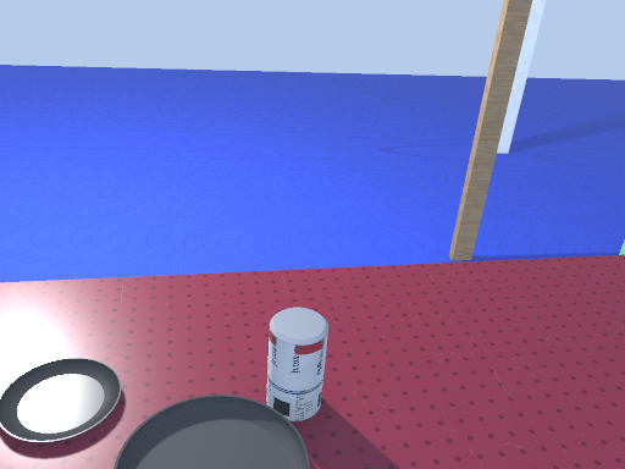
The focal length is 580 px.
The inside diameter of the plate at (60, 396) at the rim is 13.1 centimetres.
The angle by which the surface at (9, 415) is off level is 21°.
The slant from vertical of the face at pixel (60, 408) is 90°.
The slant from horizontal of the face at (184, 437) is 0°.
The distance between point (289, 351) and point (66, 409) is 27.4 centimetres.
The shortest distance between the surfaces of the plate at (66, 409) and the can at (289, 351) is 17.1 centimetres.
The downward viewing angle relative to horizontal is 29°.
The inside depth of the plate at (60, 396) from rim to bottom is 0.9 centimetres.
